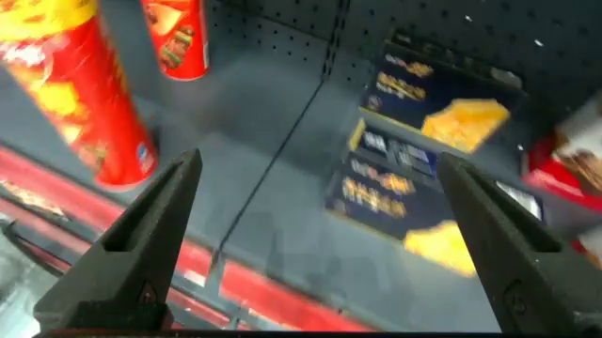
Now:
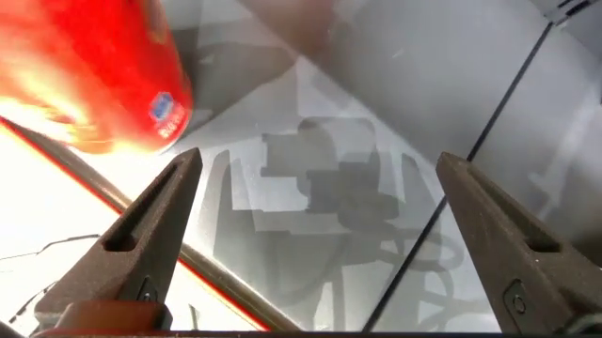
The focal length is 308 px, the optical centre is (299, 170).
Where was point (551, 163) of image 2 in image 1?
[339, 137]
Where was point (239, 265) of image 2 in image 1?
hidden
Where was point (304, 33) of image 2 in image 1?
[188, 105]
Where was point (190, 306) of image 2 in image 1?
hidden
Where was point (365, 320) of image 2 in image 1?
[232, 229]
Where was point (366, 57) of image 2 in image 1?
[223, 109]
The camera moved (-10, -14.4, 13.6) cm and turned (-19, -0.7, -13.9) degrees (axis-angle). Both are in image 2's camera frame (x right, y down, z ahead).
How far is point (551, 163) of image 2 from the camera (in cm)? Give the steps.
Match in image 1: (339, 137)
Lens distortion: small
Without the rotation = (339, 137) rotated by (19, 0.7, 13.9) degrees = (367, 39)
Disparity in x = 367 - 551 = -184 px
Pixels from centre = 367 - 299 = 68 px
Depth = (focal length * move right - pixels from centre * move ahead) / disparity = (308 * (-10) - 68 * 13.6) / (-184) = (-3080 - 924.8) / (-184) = -4004.8 / (-184) = 21.8 cm
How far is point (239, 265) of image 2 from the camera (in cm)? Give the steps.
Match in image 1: hidden, so can't triangulate
Estimated depth ~ 16.3 cm
